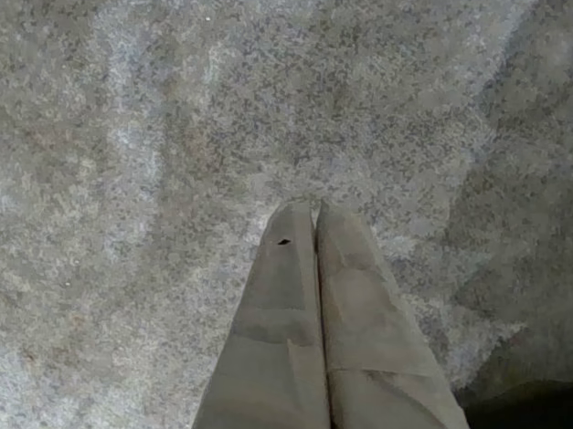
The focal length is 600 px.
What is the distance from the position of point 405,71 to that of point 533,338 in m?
0.239

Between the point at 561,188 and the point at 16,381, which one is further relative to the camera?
the point at 16,381

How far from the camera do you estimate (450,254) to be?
453mm

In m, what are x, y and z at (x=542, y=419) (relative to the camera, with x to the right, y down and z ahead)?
(0.199, 0.161, 0.462)

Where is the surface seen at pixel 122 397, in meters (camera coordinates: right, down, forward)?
(-0.145, 0.162, 0.505)

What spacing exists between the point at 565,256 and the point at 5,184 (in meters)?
0.426

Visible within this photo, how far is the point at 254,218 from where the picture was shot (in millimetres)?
444

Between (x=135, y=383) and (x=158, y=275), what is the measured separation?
0.361ft

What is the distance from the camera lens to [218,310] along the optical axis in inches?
18.66

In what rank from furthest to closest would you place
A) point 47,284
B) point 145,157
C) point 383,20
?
point 47,284 → point 145,157 → point 383,20

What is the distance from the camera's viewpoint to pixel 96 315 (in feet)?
1.560

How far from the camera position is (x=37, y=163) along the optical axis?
16.94 inches

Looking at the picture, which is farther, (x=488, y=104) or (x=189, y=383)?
(x=189, y=383)

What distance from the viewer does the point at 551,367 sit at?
1.596 ft

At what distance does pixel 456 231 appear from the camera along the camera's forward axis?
17.56 inches

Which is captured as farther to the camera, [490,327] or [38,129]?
[490,327]

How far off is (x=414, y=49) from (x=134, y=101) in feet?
0.636

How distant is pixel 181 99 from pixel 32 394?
30.0cm

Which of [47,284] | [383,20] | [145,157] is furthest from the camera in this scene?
[47,284]

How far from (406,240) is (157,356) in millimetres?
227

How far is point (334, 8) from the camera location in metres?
0.392

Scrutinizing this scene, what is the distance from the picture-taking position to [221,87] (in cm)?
41.0

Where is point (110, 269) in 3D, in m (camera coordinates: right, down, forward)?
(-0.141, 0.044, 0.460)
